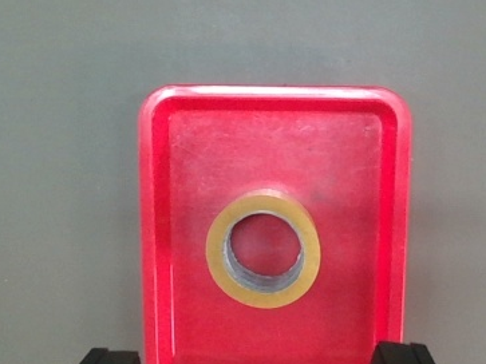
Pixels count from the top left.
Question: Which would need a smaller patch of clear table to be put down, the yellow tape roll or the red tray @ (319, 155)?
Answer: the yellow tape roll

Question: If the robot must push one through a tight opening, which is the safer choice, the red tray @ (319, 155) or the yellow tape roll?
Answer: the yellow tape roll

